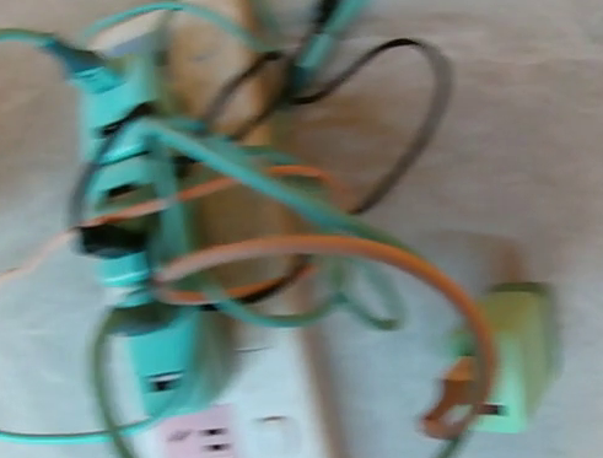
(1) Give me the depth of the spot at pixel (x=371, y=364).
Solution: 21.1 centimeters.
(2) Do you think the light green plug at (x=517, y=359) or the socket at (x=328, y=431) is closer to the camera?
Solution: The light green plug.
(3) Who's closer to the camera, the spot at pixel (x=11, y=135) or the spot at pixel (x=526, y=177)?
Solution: The spot at pixel (x=526, y=177).
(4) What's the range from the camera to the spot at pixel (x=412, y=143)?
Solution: 22.3 centimeters.
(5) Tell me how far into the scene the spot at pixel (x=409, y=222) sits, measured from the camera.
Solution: 21.7 centimeters.
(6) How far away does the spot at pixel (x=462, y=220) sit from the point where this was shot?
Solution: 21.4 centimeters.
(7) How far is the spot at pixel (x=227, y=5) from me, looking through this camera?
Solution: 22.1 centimeters.
